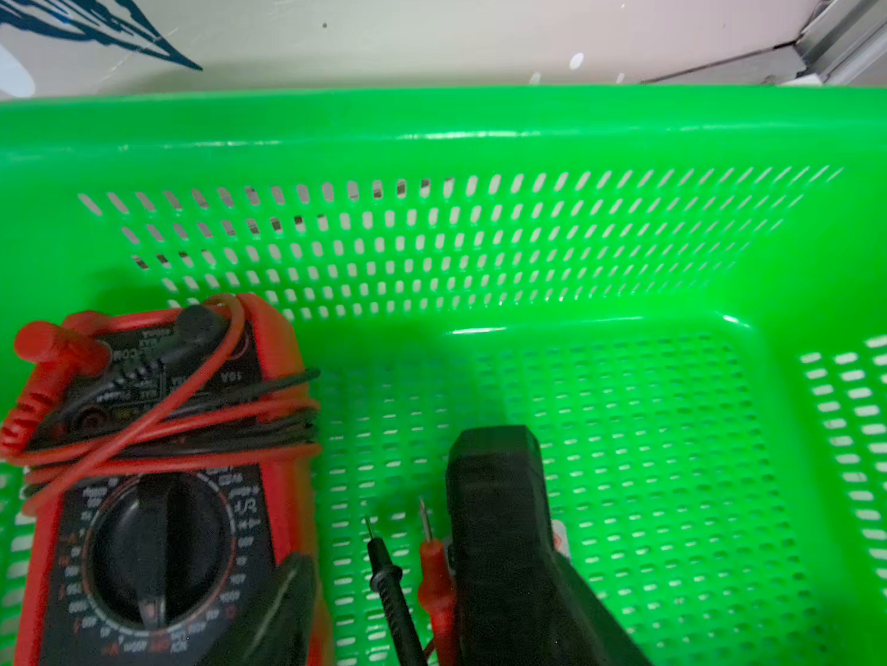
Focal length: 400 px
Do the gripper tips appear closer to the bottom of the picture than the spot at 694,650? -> no
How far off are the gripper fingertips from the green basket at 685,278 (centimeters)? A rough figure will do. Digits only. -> 17
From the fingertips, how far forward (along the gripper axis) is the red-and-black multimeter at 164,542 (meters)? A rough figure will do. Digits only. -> 0.01
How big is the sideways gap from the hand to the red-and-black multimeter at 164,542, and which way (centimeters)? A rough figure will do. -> left 7
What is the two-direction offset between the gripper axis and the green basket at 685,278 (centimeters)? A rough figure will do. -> right 12, up 3
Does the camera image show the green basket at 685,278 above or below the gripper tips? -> above
